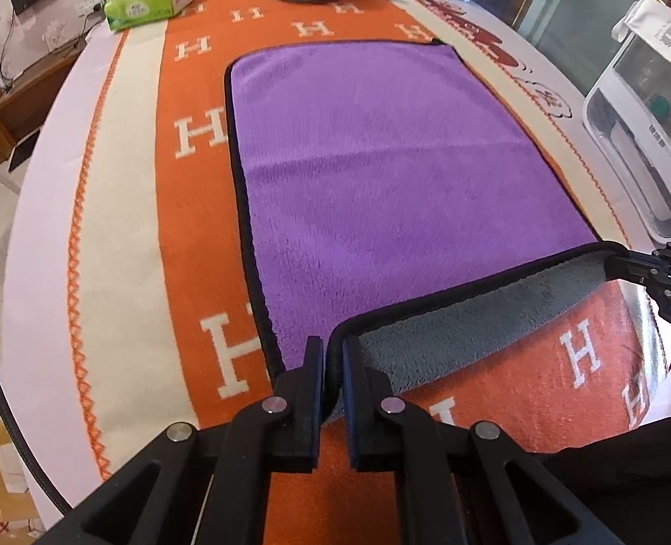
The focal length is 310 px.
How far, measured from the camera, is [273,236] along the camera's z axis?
7.06 inches

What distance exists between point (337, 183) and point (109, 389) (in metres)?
0.199

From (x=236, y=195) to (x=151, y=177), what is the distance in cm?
7.5

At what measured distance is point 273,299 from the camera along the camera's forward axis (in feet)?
0.544

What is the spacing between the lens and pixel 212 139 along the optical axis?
0.208m

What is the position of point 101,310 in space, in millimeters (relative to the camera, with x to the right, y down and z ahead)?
(-149, 25, 152)

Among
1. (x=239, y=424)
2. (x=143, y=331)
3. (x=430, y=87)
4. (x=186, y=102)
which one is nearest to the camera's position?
(x=239, y=424)

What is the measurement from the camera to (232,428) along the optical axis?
0.213 feet

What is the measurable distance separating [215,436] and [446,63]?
1.314 feet

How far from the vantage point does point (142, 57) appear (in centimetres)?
25.4

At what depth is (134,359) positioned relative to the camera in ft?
0.478

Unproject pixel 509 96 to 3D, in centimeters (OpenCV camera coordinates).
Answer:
(22.2, -22.0, 29.1)

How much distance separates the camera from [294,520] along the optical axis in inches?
4.92

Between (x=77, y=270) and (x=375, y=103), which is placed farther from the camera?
(x=375, y=103)

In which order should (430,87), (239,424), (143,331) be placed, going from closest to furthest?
(239,424), (143,331), (430,87)

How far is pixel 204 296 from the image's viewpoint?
16.5cm

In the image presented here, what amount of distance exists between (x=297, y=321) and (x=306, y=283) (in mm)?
22

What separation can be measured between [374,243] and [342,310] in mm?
47

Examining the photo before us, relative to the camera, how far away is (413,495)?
0.151 ft

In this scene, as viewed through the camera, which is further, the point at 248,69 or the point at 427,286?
the point at 248,69

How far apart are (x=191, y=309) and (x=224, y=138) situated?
0.135 m

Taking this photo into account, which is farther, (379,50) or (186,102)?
(379,50)

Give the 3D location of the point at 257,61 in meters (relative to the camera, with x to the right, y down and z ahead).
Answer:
(-0.077, -0.211, 0.246)
